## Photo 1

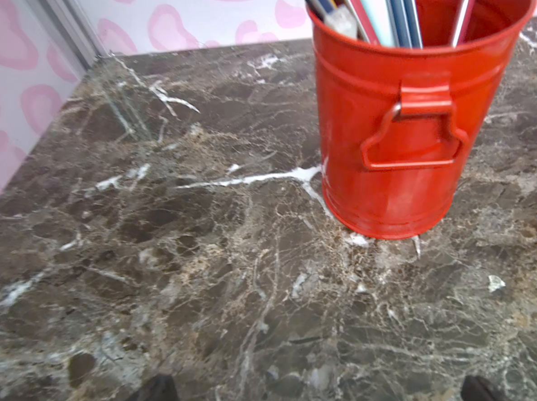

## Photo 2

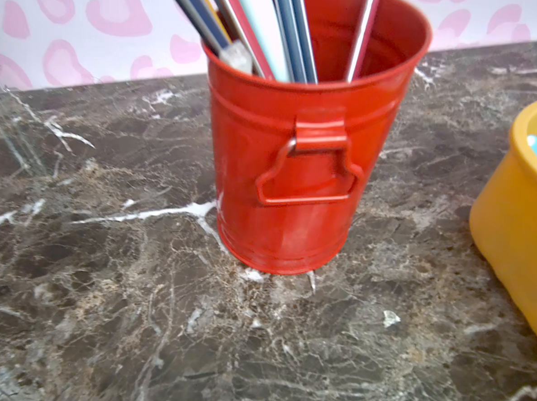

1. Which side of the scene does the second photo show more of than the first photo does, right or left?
Right.
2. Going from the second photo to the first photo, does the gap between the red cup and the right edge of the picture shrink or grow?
Shrink.
